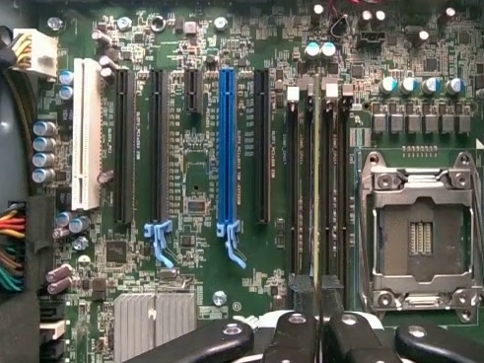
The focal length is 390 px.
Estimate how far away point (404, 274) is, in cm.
23.3
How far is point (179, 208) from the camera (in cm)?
23.5
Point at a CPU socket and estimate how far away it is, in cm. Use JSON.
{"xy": [417, 220], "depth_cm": 23.5}
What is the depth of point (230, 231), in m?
0.222
